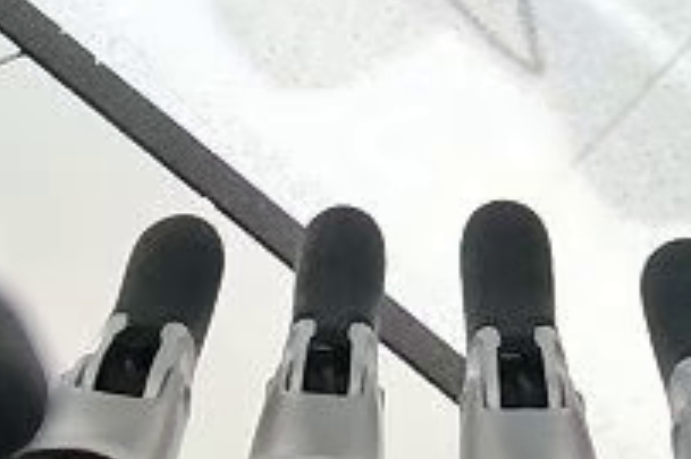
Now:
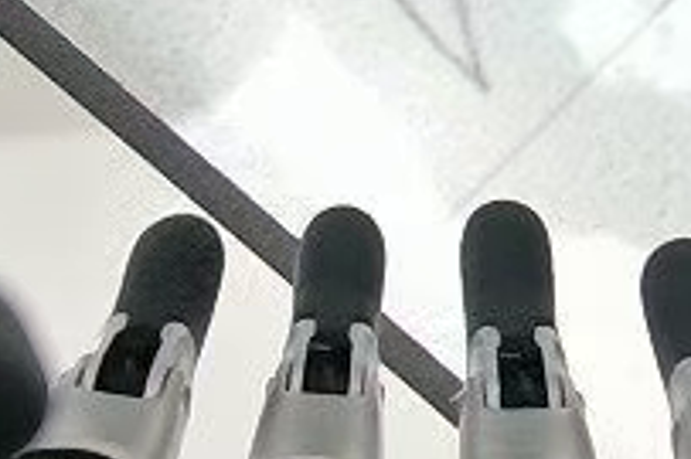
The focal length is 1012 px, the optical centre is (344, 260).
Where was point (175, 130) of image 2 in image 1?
[224, 160]
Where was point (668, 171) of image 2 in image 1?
out of view
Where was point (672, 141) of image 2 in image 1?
out of view
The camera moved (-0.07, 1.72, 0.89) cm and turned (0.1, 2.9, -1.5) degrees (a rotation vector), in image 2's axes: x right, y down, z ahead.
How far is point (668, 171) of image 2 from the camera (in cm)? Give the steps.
Same point in image 1: out of view, so can't triangulate
Depth: about 60.8 cm
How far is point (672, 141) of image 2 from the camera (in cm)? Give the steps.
Same point in image 1: out of view, so can't triangulate
Depth: about 60.4 cm
